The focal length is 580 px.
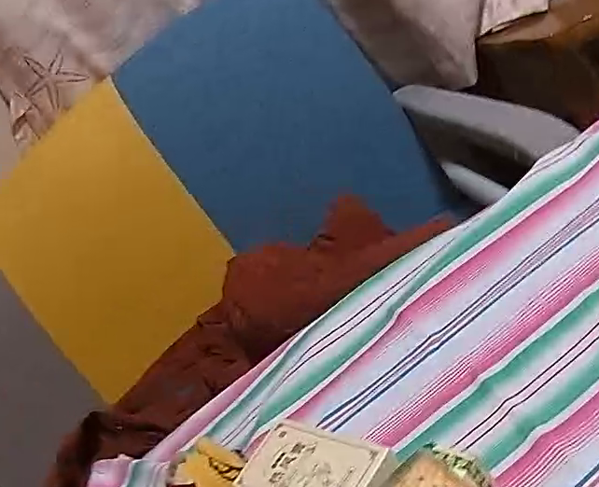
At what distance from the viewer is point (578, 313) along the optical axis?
31.5 cm

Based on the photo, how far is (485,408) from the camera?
30.3cm

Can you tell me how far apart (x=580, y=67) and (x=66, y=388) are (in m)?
1.06

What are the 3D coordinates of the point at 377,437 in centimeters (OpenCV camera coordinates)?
(4.7, 11.9, 33.9)

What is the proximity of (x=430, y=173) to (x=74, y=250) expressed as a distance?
64.7cm

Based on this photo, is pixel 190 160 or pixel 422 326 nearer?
pixel 422 326

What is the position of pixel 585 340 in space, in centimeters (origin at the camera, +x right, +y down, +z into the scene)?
(16.2, 5.1, 29.5)

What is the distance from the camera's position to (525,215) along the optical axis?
0.43 meters

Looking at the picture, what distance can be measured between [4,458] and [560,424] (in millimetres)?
1170

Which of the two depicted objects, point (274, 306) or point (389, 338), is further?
point (274, 306)

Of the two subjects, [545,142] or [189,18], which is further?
[189,18]

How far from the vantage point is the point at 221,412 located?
47.6 centimetres

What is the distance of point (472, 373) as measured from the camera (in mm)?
332

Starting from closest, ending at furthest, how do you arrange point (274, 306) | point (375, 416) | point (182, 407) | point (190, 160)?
1. point (375, 416)
2. point (274, 306)
3. point (182, 407)
4. point (190, 160)

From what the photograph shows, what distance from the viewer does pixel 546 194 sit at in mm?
435

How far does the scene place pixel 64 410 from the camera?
103.5 centimetres

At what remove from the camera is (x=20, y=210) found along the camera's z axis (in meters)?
1.00

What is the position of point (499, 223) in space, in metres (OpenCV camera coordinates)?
(0.156, -0.019, 0.436)

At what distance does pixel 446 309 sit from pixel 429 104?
566mm

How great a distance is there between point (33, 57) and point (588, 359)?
117.4 centimetres

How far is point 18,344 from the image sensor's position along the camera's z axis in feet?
3.35

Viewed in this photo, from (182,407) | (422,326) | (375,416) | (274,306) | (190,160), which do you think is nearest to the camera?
(375,416)

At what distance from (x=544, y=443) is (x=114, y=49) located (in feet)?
3.67
